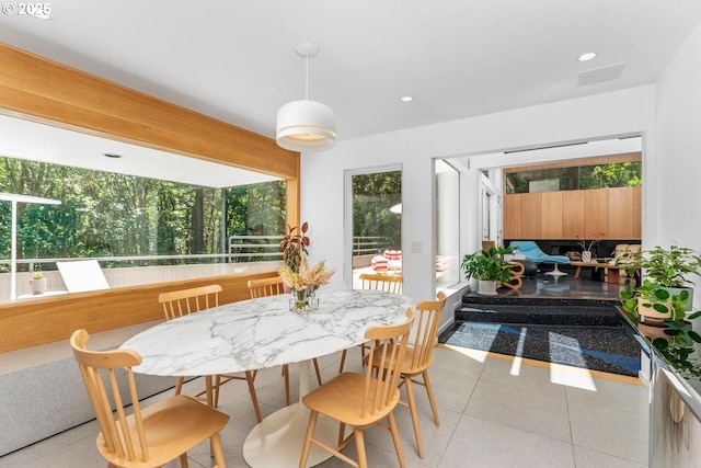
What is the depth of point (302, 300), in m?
2.189
